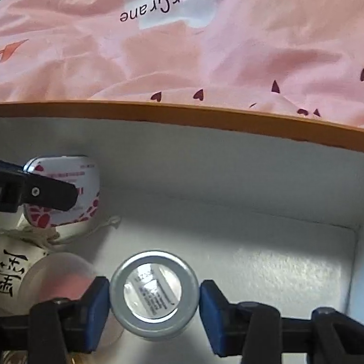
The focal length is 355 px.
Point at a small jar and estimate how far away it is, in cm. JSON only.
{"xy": [154, 295], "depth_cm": 14.2}
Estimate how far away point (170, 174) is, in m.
0.255
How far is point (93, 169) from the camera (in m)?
0.253
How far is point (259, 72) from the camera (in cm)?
34.5
